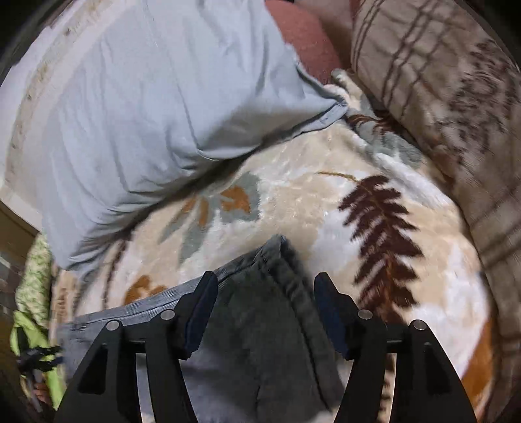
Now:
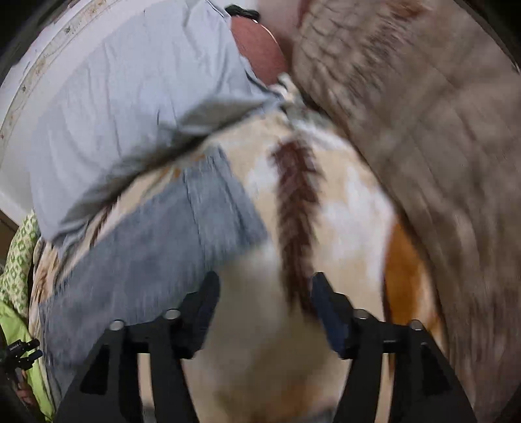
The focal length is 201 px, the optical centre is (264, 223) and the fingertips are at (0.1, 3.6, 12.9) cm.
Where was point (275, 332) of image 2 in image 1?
out of view
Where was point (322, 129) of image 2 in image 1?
[413, 168]
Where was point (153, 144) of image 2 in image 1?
[165, 175]
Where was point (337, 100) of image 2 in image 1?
[438, 127]
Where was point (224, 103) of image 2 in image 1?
[267, 110]
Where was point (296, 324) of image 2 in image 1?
out of view
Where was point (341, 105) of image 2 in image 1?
[445, 137]
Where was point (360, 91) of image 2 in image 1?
[474, 123]
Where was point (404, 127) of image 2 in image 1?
out of view
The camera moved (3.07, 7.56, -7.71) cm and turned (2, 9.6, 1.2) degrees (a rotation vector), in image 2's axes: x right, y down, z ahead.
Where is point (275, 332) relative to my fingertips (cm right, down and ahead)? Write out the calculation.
In image 1: out of view, so can't triangulate
Depth by eye ≈ 14.5 cm
Right of the camera ≈ 0.9 cm
Down from the camera ≈ 8.7 cm
From the fingertips = (right, down, depth) - fingertips = (0.9, 8.7, 14.5) - (0.1, 3.6, 12.9) = (0.8, 5.1, 1.6) cm
Between the fingers? no
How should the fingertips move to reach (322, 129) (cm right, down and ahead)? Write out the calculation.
In image 1: (413, 168)
Lens distortion: large, but it has little effect on this depth
Corrected for the turn = (413, 168) rotated by (-2, -9.6, -1.2) degrees = (364, 178)
Disparity in y = 178 - 129 = 49 px
Pixels from centre = 178 - 223 = -45 px
Depth = (focal length * move down - pixels from centre * move ahead) / disparity = (201 * 7.56 - (-45) * (-7.71)) / 49 = (1519.56 - 346.95) / 49 = 1172.61 / 49 = 23.9 cm
Right of the camera ≈ 7.8 cm
Down from the camera ≈ -12.5 cm
From the fingertips = (right, down, depth) - fingertips = (7.8, -12.5, 23.9) - (0.1, 3.6, 12.9) = (7.7, -16.1, 11.0) cm
Between the fingers? no
